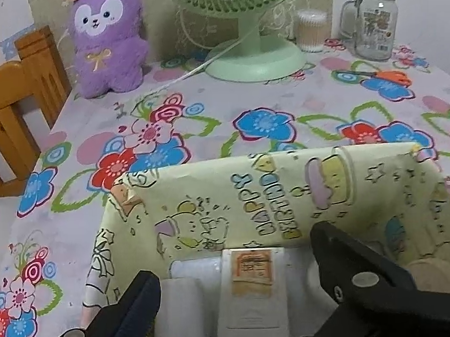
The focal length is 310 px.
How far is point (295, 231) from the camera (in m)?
0.211
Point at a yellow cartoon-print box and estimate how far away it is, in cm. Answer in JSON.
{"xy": [283, 190], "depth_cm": 18.7}
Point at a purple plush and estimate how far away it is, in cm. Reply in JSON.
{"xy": [107, 30], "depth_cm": 39.3}
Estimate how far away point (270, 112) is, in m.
0.382
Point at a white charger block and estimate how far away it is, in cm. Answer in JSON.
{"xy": [182, 325], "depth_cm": 15.5}
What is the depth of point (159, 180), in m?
0.170
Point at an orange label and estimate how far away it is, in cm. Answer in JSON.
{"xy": [253, 271], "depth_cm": 19.9}
